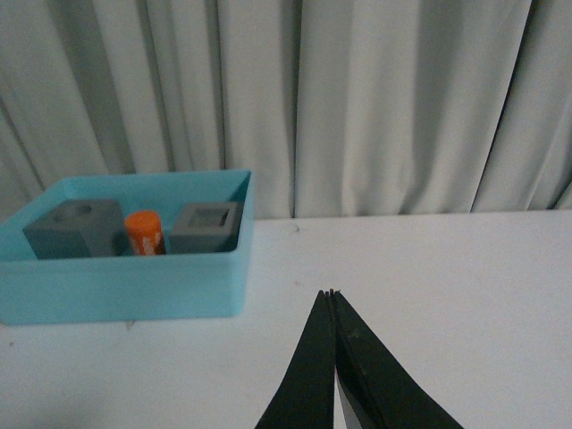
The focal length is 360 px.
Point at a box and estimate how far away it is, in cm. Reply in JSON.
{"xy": [84, 298], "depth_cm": 41.7}
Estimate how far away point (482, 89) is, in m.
0.516
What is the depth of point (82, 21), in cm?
48.5
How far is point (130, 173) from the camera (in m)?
0.605
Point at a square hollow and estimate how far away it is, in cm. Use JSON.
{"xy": [206, 228], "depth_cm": 46.5}
